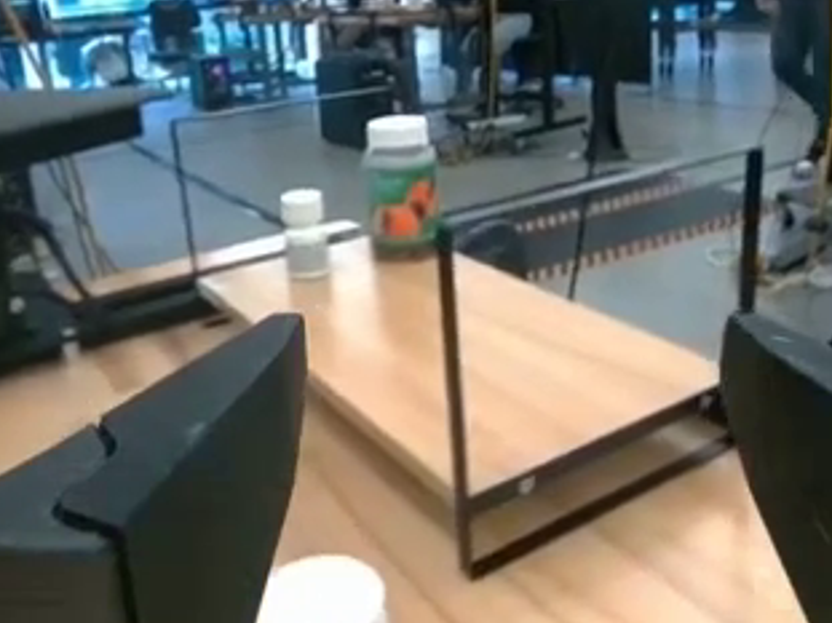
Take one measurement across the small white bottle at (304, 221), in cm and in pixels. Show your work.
Actual size ≈ 7.0 cm
Endpoints: (301, 191), (310, 276)
Size in the image = √((310 − 301)² + (276 − 191)²) = 85 px
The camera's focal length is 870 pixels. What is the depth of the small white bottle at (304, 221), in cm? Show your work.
Depth = focal length × actual size / size in the image = 870 × 7.0 / 85 = 71.6 cm
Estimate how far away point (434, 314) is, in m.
0.62
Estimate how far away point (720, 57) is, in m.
4.69
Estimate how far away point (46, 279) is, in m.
0.82
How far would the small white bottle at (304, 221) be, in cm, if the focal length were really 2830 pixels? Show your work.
Depth = focal length × actual size / size in the image = 2830 × 7.0 / 85 = 233.1 cm
